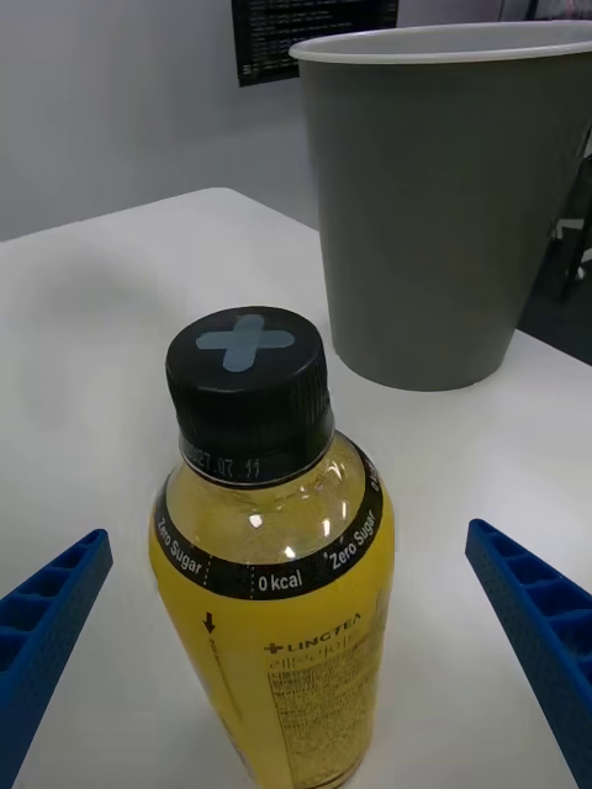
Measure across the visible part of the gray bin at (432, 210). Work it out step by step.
Physical size ≈ 28.8 cm
Edge pixels: (440, 26), (460, 387)
Apparent size = √((460 - 440)² + (387 - 26)²) = 362 px
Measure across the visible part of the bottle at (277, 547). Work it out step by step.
Physical size ≈ 5.7 cm
Edge pixels: (149, 547), (394, 547)
Apparent size = 394 - 149 = 245 px
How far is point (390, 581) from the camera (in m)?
0.119
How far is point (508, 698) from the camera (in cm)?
22.3
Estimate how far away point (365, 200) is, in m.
0.305
